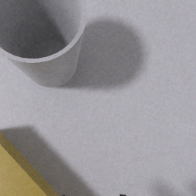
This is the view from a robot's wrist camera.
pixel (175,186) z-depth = 9.2 inches
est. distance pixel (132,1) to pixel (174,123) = 5.3 inches
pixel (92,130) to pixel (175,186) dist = 3.6 inches
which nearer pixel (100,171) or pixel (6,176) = Pixel (6,176)
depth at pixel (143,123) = 9.8 inches
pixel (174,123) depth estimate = 9.9 inches
